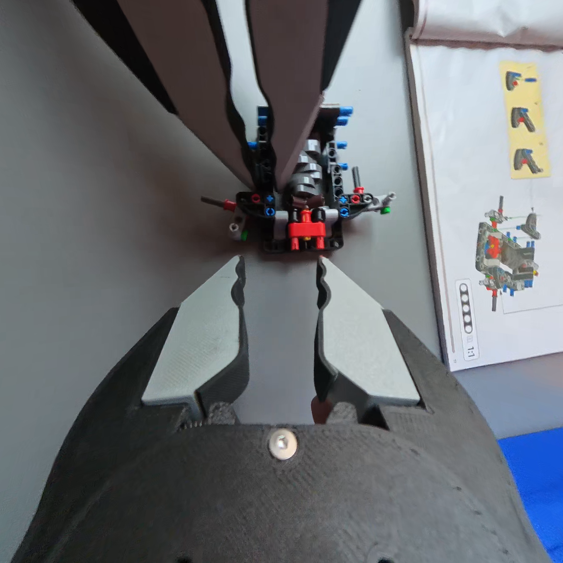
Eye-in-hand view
what is distance between the booklet near (487, 213) and pixel (70, 324)
Reply in plain English.
The distance from the booklet near (487, 213) to pixel (70, 324) is 31.4 cm.
Guess how far the assembly near (304, 213) is from the lens. Reply in plain English.
The assembly near (304, 213) appears at a camera distance of 14.8 cm.
Could you tell me how far apart pixel (28, 134) and the assembly near (304, 213) really are? Reply in plain English.
The distance of pixel (28, 134) from the assembly near (304, 213) is about 18.1 cm.
In this picture, how far from the camera is the booklet near (487, 213)? Reply in plain English.
The depth of the booklet near (487, 213) is 19.2 cm.
Checking: how far is pixel (501, 19) from my camera right now? Reply in plain English.
From the lens, pixel (501, 19) is about 18.8 cm away.
By what amount is pixel (475, 66) deeper than pixel (28, 134)? Reply in plain English.
Pixel (475, 66) is farther from the camera than pixel (28, 134) by 4.5 cm.
Is pixel (70, 324) farther from the camera than pixel (247, 64)? Return a boolean.
False
